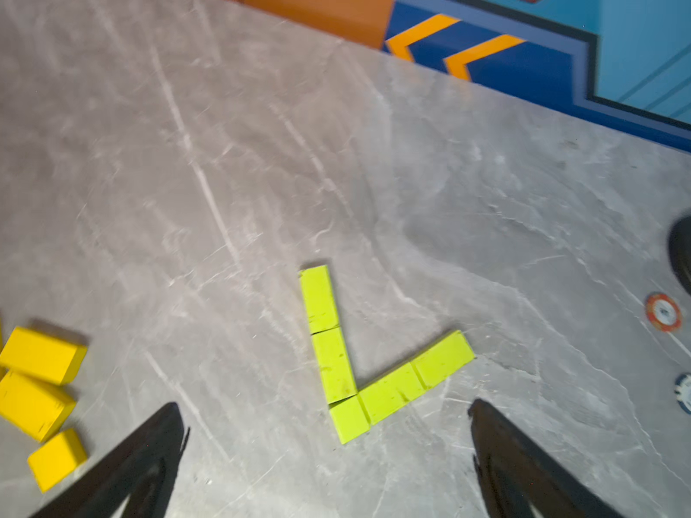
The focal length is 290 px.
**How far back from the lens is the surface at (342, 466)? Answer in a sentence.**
From where the picture was taken, the surface at (342, 466) is about 279 mm away.

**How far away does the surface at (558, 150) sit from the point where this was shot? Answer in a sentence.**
The surface at (558, 150) has a depth from the camera of 407 mm.

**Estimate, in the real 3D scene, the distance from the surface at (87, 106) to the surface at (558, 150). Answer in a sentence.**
Measured point to point, the surface at (87, 106) and the surface at (558, 150) are 601 mm apart.

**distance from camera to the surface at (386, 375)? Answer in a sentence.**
The range from the camera to the surface at (386, 375) is 290 mm.

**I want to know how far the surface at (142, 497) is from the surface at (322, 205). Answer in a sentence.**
The vector from the surface at (142, 497) to the surface at (322, 205) has a length of 288 mm.

